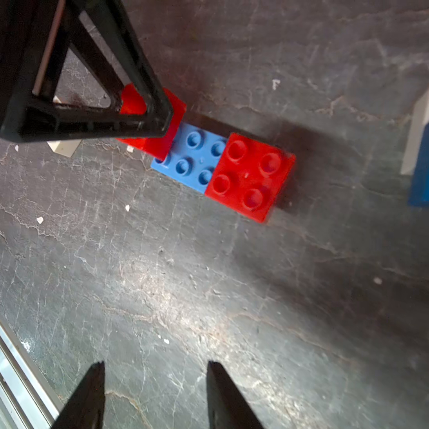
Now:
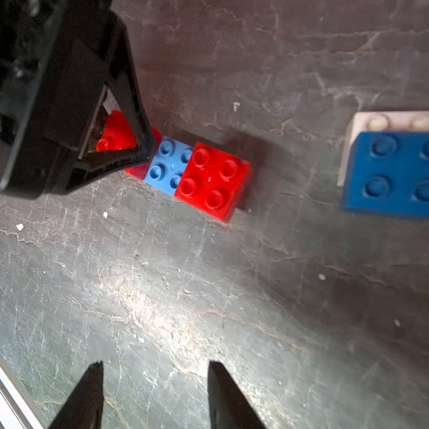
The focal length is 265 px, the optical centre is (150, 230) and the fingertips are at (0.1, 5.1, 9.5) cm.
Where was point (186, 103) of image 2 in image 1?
[216, 82]
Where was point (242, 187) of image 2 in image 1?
[285, 183]
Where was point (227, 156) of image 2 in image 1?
[269, 148]
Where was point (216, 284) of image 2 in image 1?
[250, 285]
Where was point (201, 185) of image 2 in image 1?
[237, 182]
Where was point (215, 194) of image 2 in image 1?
[254, 192]
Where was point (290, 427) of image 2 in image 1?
out of view
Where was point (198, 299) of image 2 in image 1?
[229, 301]
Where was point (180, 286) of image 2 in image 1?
[208, 285]
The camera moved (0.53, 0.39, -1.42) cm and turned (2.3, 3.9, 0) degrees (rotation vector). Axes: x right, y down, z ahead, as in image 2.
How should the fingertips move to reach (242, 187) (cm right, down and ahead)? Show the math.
Same point in image 1: (285, 183)
Lens distortion: small
Without the rotation = (285, 183) rotated by (-2.3, -3.9, 0) degrees = (262, 195)
Shift in x = 262 - 242 = 20 px
Pixels from centre = 262 - 150 = 112 px
Depth = (focal length × move right - pixels from centre × move ahead) / shift = (265 × 0.53 - 112 × (-1.42)) / 20 = (140.45 - (-159.04)) / 20 = 299.49 / 20 = 15.0 cm
Right of the camera ≈ 5.2 cm
Down from the camera ≈ -2.2 cm
Offset = (right, down, depth) - fingertips = (5.2, -2.2, 15.0) - (0.1, 5.1, 9.5) = (5.1, -7.3, 5.5) cm
Between the fingers? no
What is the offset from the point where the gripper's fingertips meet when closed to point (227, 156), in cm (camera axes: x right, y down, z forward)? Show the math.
Same point in image 1: (269, 148)
Lens distortion: small
Without the rotation = (269, 148) rotated by (-2.3, -3.9, 0) degrees = (247, 162)
Shift in x = 247 - 227 = 20 px
Pixels from centre = 247 - 150 = 97 px
Depth = (focal length × move right - pixels from centre × move ahead) / shift = (265 × 0.53 - 97 × (-1.42)) / 20 = (140.45 - (-137.74)) / 20 = 278.19 / 20 = 13.9 cm
Right of the camera ≈ 4.0 cm
Down from the camera ≈ -3.6 cm
Offset = (right, down, depth) - fingertips = (4.0, -3.6, 13.9) - (0.1, 5.1, 9.5) = (3.9, -8.7, 4.4) cm
Between the fingers? no
